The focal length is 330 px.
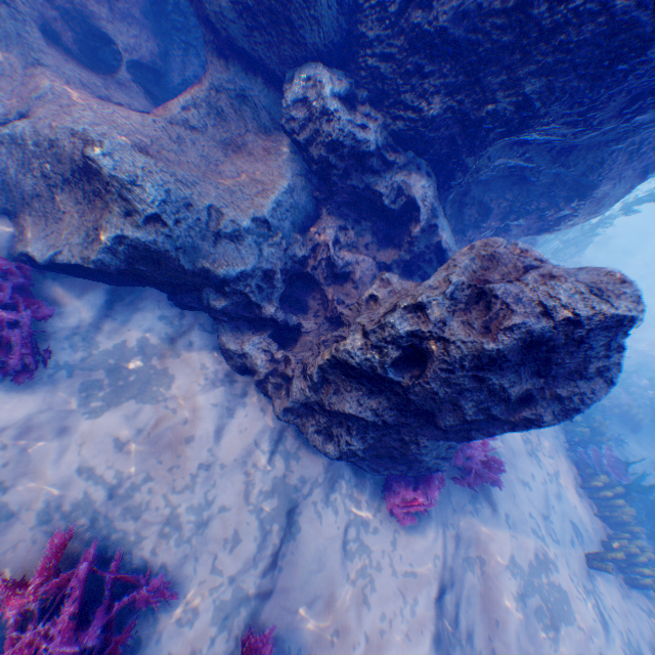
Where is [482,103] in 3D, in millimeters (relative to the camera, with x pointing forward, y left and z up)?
(3920, -1856, 2677)

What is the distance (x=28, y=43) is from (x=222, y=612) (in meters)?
8.04

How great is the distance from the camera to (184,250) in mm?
4117

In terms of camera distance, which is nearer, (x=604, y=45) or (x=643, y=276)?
(x=604, y=45)

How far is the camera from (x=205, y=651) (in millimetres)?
3381

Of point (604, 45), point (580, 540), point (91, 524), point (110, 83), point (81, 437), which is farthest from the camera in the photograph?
point (580, 540)

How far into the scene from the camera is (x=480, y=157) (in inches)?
190

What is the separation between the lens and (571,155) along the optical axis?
188 inches

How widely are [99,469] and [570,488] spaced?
9495 millimetres

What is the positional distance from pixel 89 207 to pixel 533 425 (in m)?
5.84

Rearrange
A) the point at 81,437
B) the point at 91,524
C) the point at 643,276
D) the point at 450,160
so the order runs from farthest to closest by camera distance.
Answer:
the point at 643,276 > the point at 450,160 > the point at 81,437 > the point at 91,524

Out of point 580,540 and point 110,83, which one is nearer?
point 110,83

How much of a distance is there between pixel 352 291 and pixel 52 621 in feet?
15.1

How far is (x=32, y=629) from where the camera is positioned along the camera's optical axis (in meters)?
2.75

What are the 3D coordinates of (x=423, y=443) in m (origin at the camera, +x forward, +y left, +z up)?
(4.01, -1.17, -1.42)

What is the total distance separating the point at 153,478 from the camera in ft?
13.0

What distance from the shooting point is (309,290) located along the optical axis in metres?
5.20

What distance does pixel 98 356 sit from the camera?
4.54 metres

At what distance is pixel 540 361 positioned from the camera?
3.13 metres

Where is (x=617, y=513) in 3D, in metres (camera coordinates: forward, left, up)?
(7.55, -6.69, -4.28)

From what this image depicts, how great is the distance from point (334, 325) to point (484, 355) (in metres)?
2.32

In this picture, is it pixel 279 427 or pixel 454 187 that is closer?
pixel 279 427

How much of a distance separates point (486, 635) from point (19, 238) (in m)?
8.64
